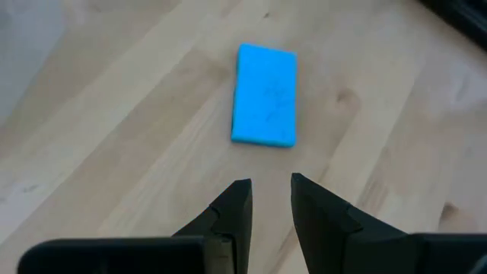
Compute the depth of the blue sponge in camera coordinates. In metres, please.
0.241 m
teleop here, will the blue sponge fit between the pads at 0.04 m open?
No
